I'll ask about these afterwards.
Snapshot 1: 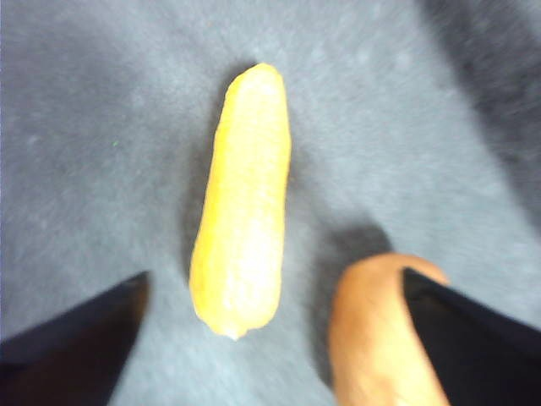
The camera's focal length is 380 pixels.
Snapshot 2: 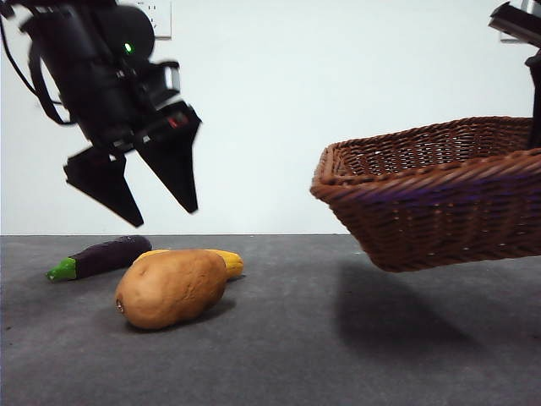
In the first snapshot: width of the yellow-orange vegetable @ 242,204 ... 4 centimeters
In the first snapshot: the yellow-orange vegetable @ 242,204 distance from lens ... 18 centimeters
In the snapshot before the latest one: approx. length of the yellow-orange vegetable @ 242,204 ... 13 centimeters
